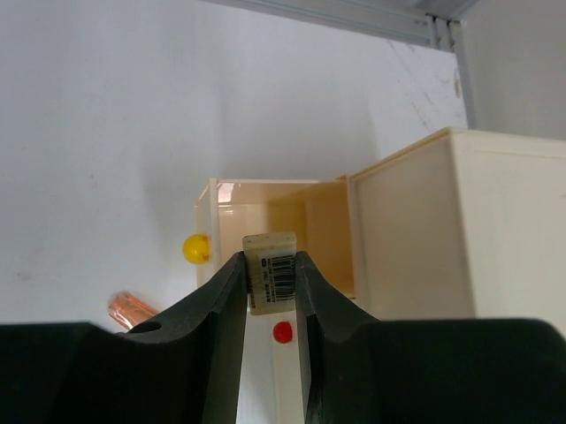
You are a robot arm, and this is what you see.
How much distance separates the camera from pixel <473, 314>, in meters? 0.137 m
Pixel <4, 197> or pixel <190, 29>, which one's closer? pixel <4, 197>
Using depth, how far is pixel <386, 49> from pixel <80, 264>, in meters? 0.445 m
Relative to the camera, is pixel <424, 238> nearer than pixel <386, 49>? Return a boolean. true
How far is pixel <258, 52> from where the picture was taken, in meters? 0.392 m
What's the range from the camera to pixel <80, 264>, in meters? 0.293 m
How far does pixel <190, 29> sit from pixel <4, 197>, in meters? 0.237 m
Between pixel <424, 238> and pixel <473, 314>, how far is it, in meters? 0.039 m
